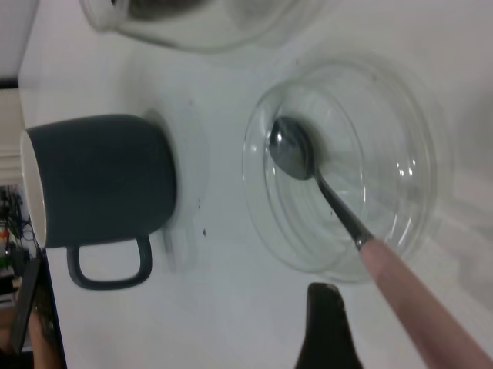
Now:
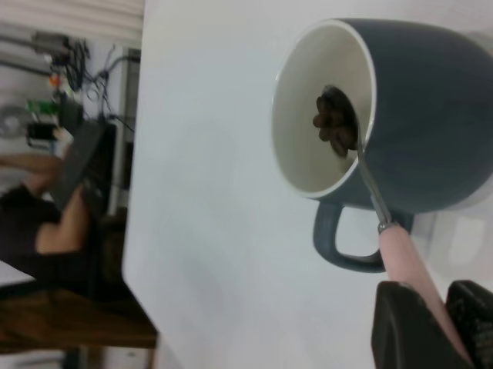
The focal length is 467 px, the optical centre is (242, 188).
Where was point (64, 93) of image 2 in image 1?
[13, 243]
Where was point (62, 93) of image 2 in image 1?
[11, 244]
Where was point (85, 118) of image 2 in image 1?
[31, 259]
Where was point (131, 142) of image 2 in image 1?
hidden
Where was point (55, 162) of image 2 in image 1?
[16, 310]
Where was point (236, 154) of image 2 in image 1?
hidden
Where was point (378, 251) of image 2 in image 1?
[141, 272]
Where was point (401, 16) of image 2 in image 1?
[123, 110]
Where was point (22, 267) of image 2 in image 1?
out of view
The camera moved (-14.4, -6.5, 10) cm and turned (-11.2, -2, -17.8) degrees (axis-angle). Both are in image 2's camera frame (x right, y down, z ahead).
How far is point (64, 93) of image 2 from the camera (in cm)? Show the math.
Match in image 1: (13, 243)
Lens distortion: small
With the camera's turn undone = (13, 243) rotated by (11.2, 2, 17.8) degrees = (39, 83)
Disparity in x = 39 - 64 = -25 px
Pixels from centre = 39 - 242 = -203 px
Depth = (focal length * move right - pixels from centre * move ahead) / disparity = (467 * (-14.4) - (-203) * 10) / (-25) = (-6724.8 - (-2030)) / (-25) = -4694.8 / (-25) = 187.8 cm
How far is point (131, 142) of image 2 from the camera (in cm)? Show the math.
Match in image 1: hidden, so can't triangulate
Depth ≈ 118.6 cm
